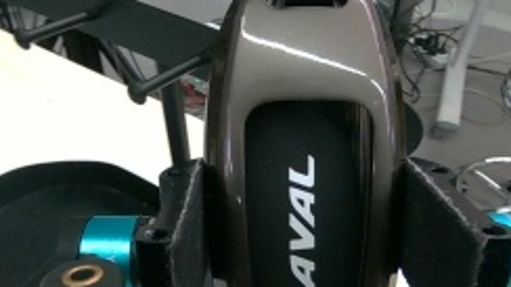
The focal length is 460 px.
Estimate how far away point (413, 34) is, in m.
2.031
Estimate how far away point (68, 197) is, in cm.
36.2
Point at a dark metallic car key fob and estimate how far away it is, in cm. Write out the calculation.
Position in the image: (306, 103)
Edge pixels: (208, 184), (394, 184)
Size in the image = 394 − 208 = 186 px
Actual size ≈ 3.8 cm
Distance = focal length × actual size ÷ size in the image = 460 × 3.8 ÷ 186 = 9.4 cm
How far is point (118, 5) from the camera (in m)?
0.190
